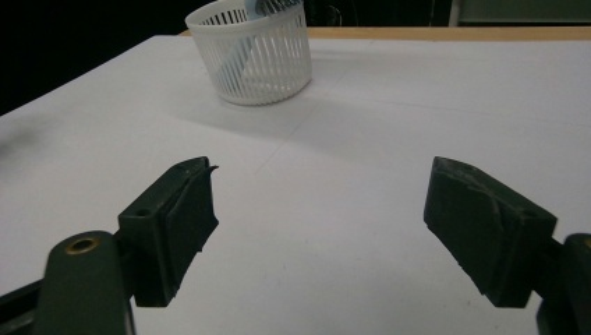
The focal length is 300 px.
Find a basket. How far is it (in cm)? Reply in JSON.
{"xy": [252, 50], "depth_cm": 29.7}
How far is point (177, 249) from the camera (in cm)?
7.4
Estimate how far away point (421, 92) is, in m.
0.305
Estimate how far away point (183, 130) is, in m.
0.341
